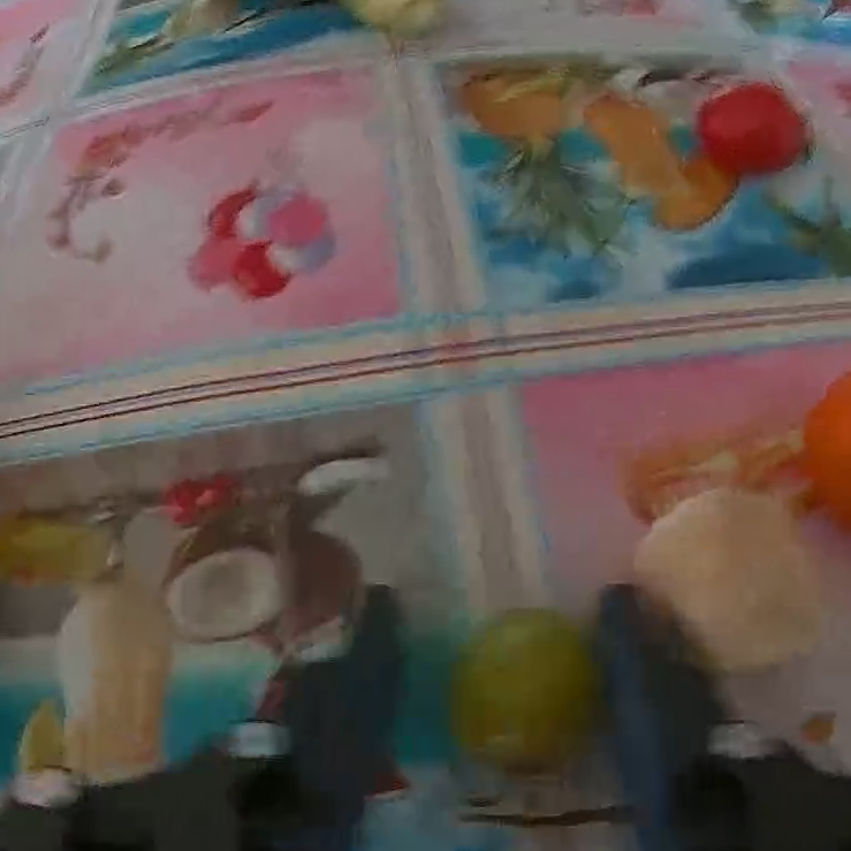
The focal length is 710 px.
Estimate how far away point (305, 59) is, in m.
0.231
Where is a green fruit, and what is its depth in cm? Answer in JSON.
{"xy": [525, 685], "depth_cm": 10.1}
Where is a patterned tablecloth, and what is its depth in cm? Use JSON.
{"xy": [298, 230], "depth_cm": 17.9}
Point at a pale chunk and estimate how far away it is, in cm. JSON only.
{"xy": [730, 582], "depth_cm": 10.5}
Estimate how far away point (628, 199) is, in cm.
19.0
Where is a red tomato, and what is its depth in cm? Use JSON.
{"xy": [753, 127], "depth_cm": 18.5}
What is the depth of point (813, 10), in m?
0.285
